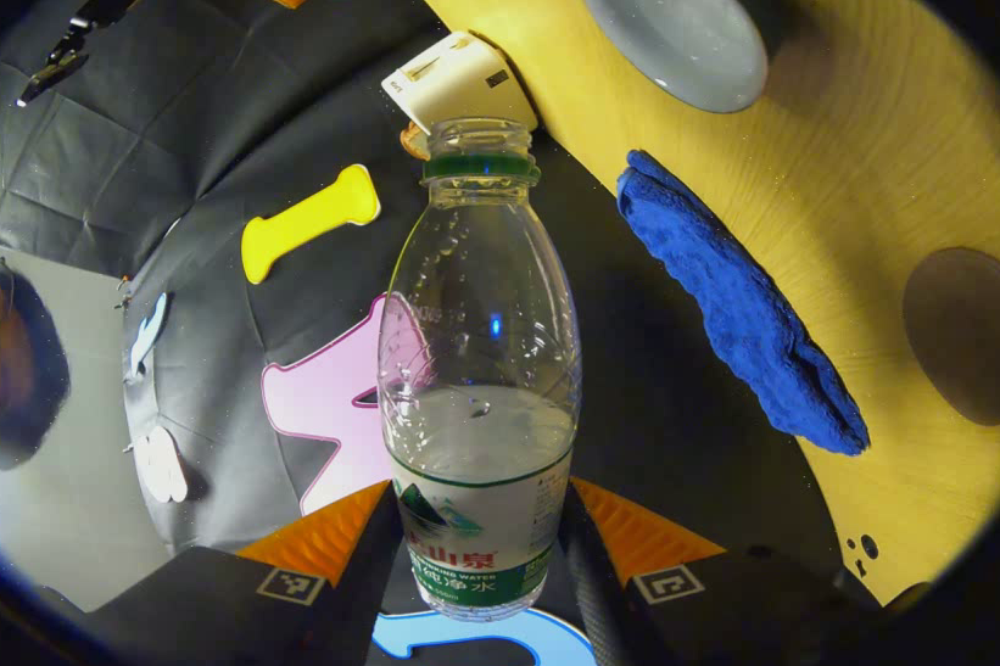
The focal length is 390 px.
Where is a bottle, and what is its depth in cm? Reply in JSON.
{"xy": [476, 343], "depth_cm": 9.6}
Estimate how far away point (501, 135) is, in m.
0.10
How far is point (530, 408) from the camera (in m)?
0.10
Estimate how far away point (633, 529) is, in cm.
9.3
